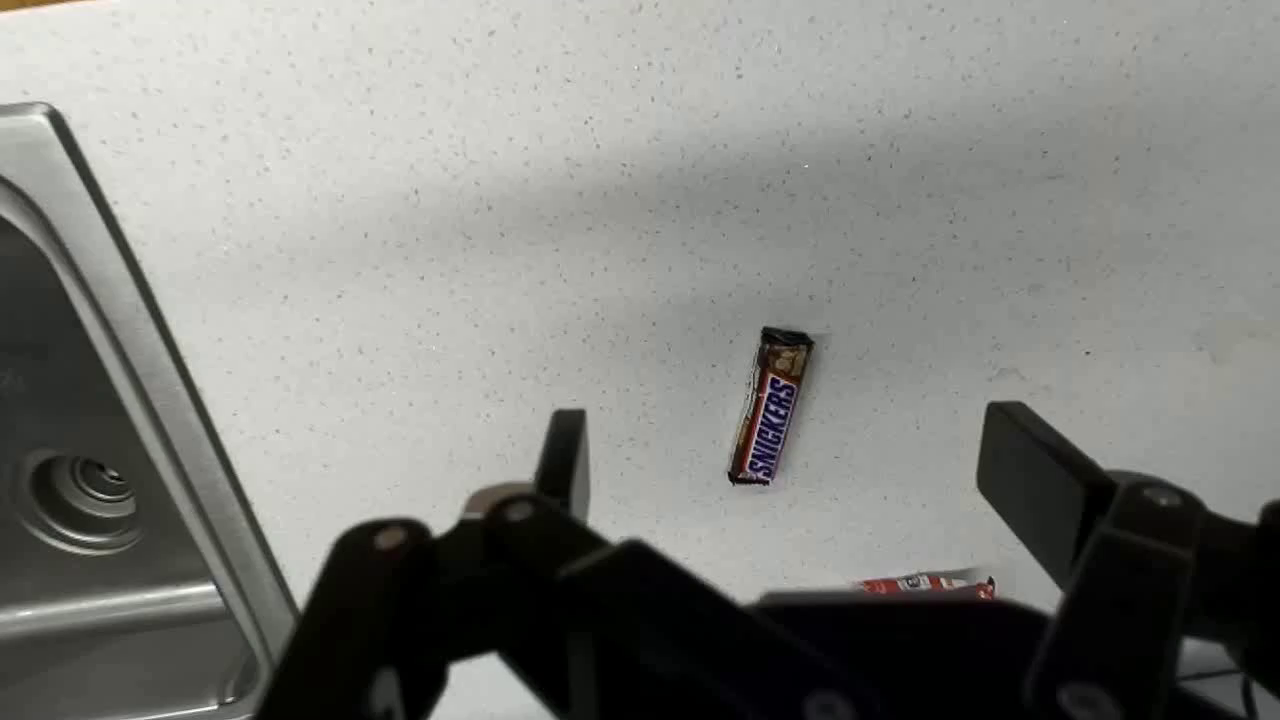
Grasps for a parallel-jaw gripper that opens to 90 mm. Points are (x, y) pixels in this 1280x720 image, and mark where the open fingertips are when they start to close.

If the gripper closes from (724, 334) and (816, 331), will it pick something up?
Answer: No

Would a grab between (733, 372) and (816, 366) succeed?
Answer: Yes

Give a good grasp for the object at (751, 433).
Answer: [[729, 402], [799, 409]]

